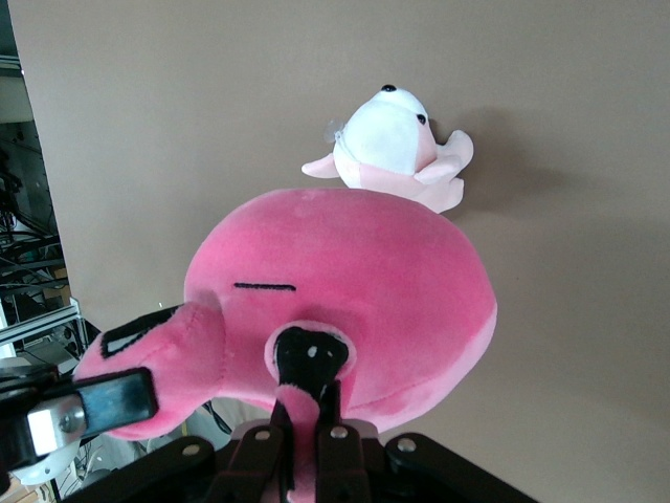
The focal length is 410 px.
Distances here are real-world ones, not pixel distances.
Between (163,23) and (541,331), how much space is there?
2.711 ft

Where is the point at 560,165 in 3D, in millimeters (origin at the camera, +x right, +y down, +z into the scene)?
(243, -96, 439)

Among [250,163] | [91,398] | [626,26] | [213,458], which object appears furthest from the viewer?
[250,163]

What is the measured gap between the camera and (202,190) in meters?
0.823

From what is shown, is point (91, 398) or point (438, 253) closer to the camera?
point (91, 398)

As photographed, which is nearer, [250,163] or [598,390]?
[598,390]

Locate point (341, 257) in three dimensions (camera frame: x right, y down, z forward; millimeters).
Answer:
(2, 2, 186)

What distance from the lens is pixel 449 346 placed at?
18.9 cm

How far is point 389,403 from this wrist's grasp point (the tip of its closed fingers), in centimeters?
4.0

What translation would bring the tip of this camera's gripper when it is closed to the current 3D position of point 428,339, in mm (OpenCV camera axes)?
(53, -20, 22)

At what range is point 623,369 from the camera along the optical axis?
457mm

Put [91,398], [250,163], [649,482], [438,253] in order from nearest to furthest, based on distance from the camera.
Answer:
[91,398], [438,253], [649,482], [250,163]

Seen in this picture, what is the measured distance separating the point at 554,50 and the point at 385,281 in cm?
37.7

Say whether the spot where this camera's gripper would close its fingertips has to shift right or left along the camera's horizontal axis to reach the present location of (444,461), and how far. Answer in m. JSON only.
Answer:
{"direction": "right", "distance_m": 0.038}

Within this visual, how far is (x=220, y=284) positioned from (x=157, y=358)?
4.4 centimetres

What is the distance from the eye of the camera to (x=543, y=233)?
46.8 centimetres

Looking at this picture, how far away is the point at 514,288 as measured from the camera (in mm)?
506

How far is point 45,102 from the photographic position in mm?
1146

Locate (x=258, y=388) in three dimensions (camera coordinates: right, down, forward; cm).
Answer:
(-3.5, 6.0, 17.8)

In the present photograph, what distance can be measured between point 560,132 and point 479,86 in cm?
10.4

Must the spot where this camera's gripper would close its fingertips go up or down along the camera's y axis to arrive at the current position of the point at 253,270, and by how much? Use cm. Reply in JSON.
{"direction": "up", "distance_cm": 5.1}

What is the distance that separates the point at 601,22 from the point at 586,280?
26.3 centimetres

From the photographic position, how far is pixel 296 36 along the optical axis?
1.937 ft

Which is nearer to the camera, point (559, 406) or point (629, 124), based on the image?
point (629, 124)

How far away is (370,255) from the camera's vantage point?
0.618ft

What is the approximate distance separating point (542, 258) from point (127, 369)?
0.454m

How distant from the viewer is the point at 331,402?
135 millimetres
